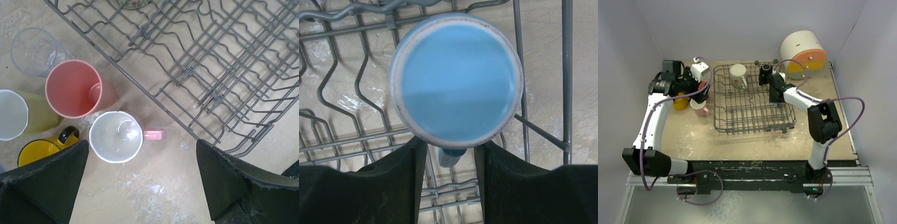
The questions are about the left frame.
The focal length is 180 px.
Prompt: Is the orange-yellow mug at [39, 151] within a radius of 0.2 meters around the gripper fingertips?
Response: nope

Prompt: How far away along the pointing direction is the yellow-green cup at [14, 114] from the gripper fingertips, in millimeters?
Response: around 129 millimeters

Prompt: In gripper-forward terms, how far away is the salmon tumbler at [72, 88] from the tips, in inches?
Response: around 6.9 inches

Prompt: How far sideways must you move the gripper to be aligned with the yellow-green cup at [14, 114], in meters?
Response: left 0.230 meters

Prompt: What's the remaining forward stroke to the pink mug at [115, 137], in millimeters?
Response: around 147 millimeters

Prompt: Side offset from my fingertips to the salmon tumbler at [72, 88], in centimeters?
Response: left 13.5 centimeters

